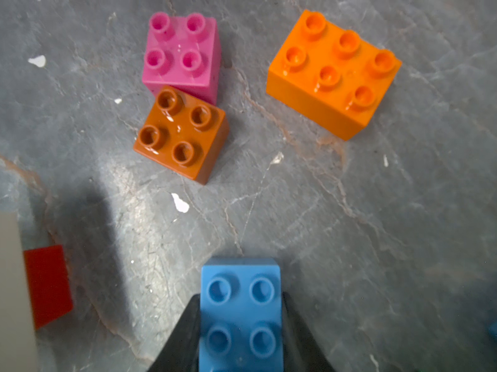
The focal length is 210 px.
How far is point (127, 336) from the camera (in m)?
0.102
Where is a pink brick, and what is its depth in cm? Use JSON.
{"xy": [181, 58], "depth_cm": 9.0}
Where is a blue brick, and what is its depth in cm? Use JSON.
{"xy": [242, 292], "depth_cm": 8.1}
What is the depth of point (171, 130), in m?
0.091
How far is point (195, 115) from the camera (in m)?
0.089
